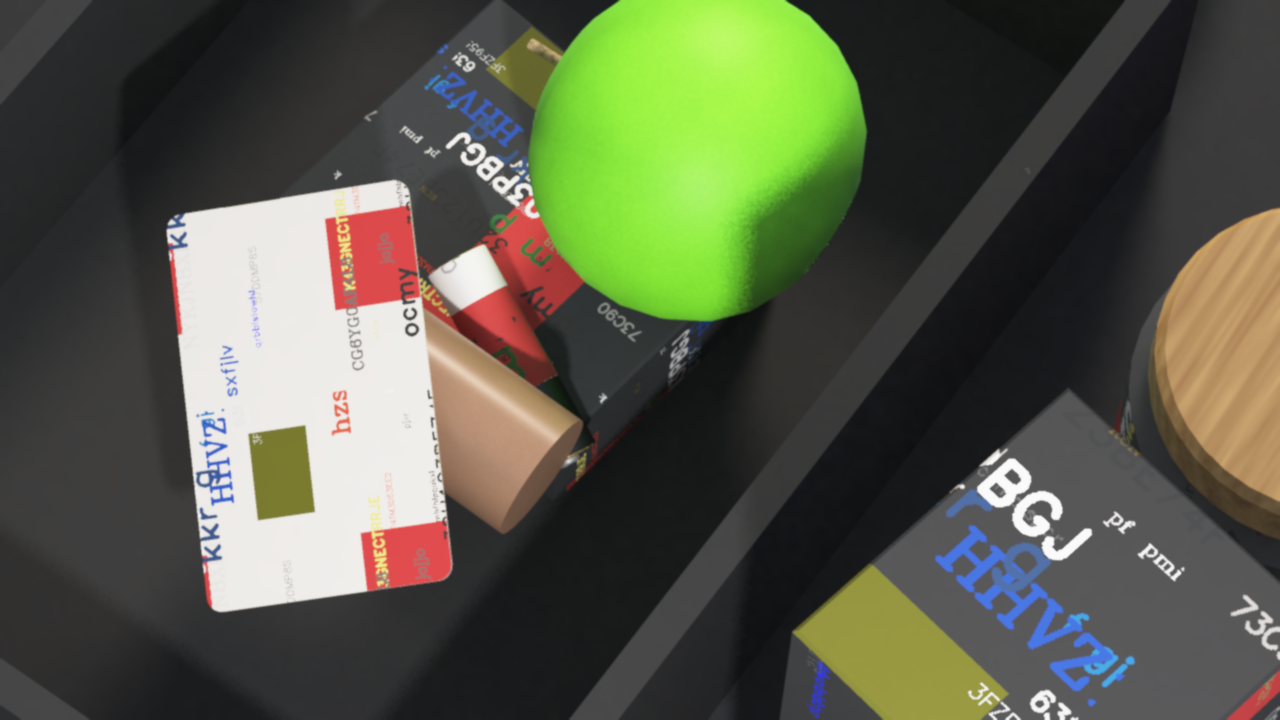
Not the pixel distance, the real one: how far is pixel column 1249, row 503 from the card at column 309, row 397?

Around 20.0 cm, point to point.

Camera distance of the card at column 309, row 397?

Depth: 107.2 cm.

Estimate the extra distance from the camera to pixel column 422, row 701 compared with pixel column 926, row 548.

Looks like 19.3 cm.

